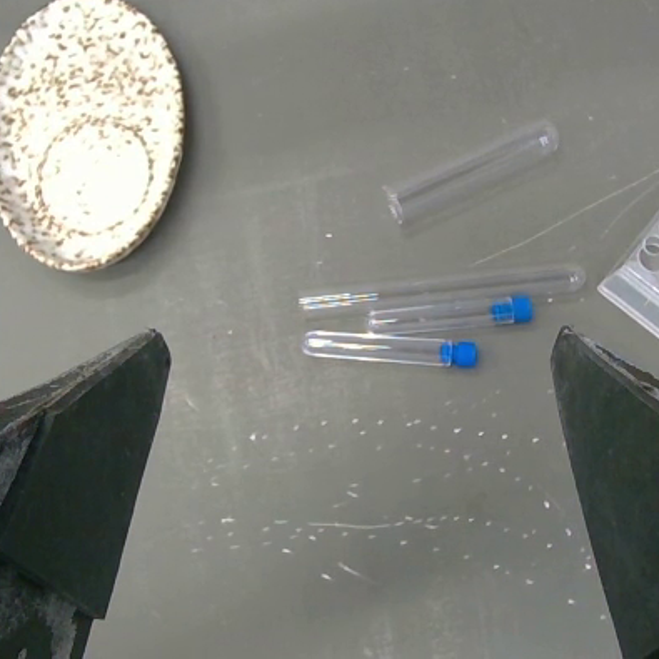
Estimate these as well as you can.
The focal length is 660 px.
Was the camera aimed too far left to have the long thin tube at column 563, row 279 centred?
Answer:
yes
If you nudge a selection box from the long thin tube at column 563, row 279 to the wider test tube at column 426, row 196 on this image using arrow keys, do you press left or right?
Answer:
left
